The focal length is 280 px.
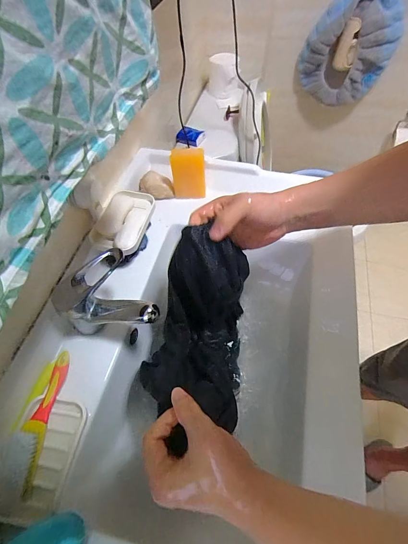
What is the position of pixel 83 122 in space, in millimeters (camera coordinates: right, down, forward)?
(-83, -103, 194)

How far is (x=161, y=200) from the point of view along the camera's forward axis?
0.607 meters

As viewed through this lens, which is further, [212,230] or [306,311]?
[306,311]

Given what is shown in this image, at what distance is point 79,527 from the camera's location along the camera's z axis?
0.952 ft

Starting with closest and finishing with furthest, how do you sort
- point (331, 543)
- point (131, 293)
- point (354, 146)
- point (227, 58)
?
point (331, 543) < point (131, 293) < point (227, 58) < point (354, 146)

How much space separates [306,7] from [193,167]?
1.002 m

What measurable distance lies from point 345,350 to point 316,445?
0.501 feet

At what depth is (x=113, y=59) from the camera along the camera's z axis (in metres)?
0.216

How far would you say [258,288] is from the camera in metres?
0.579

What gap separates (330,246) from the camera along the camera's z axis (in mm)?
512

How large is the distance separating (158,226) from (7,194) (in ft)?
1.408

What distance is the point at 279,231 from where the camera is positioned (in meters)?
0.394

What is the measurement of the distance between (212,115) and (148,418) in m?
0.905

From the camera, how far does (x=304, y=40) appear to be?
3.756ft

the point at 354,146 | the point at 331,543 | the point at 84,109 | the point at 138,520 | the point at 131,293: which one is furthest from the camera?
the point at 354,146

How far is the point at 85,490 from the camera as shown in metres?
0.367

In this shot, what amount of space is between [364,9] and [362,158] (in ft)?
1.933

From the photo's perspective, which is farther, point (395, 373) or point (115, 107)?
point (395, 373)

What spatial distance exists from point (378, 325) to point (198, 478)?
4.429ft

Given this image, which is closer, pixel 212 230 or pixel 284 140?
pixel 212 230

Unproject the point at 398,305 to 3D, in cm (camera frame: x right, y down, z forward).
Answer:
(92.4, 15.8, 134.3)

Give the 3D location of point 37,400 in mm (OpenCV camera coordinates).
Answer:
(-227, 176, 387)

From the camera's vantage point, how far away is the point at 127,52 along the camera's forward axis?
0.228 metres
